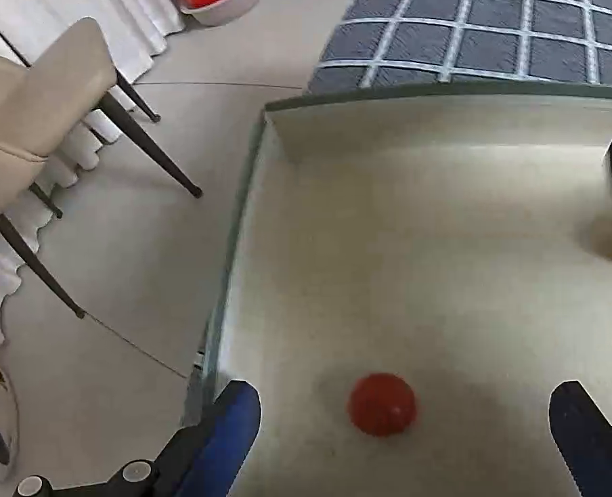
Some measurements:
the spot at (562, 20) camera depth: 0.188 metres.
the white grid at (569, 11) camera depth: 0.189 metres.
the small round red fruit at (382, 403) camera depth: 0.116 metres.
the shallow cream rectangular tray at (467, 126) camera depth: 0.158 metres.
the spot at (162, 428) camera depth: 0.774 metres.
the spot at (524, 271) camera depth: 0.135 metres.
